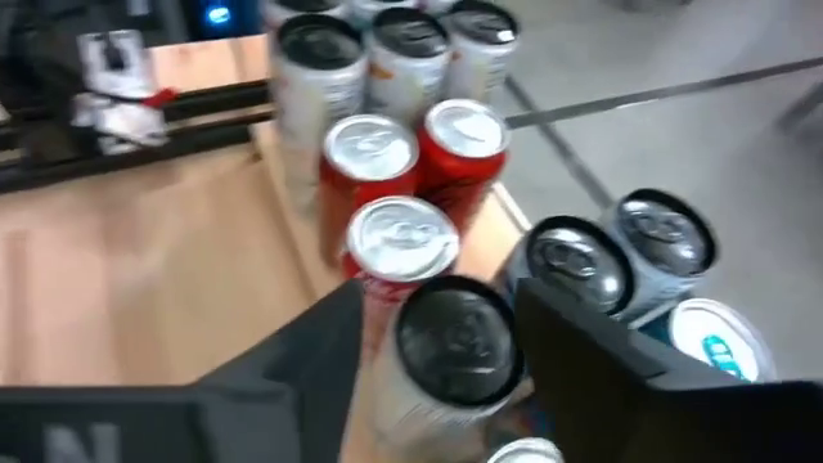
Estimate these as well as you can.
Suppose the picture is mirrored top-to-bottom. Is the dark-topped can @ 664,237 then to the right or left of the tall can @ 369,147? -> right
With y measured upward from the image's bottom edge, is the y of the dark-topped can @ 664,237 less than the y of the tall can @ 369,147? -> yes
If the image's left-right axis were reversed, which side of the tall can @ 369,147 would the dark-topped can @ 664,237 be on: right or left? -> left
